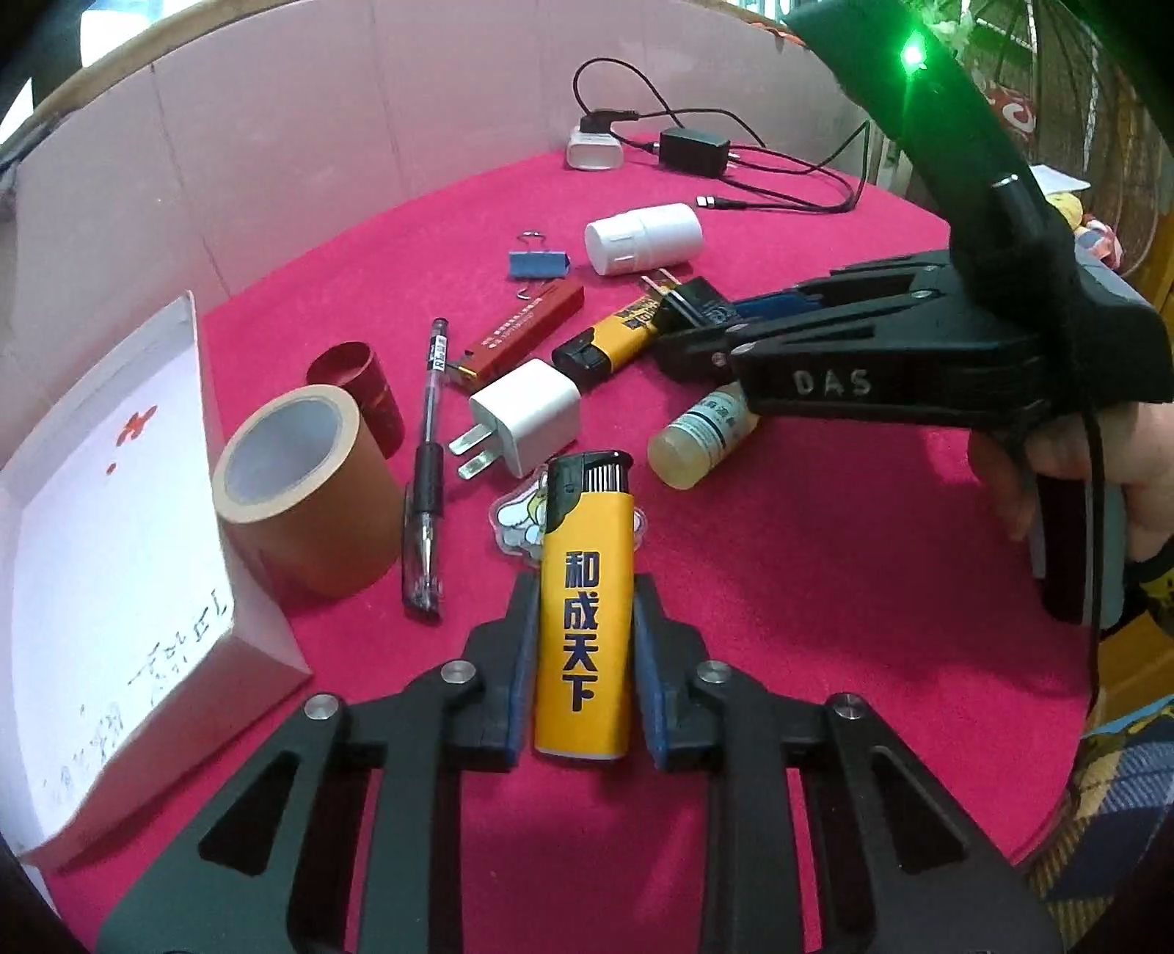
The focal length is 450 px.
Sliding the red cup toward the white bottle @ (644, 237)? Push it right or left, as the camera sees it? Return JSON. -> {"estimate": "right"}
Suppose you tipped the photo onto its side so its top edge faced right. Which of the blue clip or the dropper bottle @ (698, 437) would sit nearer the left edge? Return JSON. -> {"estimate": "the dropper bottle"}
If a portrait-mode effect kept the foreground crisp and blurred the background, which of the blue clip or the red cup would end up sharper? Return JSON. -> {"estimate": "the red cup"}
